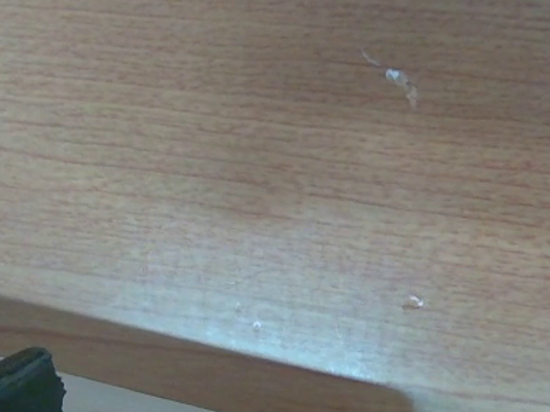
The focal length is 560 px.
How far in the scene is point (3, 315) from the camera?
14.8cm

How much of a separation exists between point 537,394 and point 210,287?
7.5cm

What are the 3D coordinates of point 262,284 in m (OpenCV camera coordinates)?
(-0.002, 0.017, 0.126)

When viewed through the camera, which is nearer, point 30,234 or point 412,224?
point 412,224

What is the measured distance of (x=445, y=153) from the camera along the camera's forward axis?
0.355ft

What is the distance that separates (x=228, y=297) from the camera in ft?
0.424

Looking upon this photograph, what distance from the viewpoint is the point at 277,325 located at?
128 millimetres

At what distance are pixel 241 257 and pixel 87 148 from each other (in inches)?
1.68

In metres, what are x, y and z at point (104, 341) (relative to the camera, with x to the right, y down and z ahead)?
(-0.041, 0.033, 0.142)

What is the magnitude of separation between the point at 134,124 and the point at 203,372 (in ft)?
0.198

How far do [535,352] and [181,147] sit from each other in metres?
0.087

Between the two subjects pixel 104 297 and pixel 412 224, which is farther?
pixel 104 297

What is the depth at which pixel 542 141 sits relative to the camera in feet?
0.337

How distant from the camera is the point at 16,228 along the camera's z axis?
0.461ft

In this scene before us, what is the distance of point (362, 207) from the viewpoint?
11.6 cm

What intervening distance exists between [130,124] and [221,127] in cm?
2.1

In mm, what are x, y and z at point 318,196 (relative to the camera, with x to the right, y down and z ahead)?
(9, -2, 118)

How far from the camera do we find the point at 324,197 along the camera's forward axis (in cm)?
11.7

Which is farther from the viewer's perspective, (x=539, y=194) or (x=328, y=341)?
(x=328, y=341)

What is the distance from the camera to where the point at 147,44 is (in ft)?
0.393

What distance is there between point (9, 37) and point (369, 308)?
10.0 centimetres
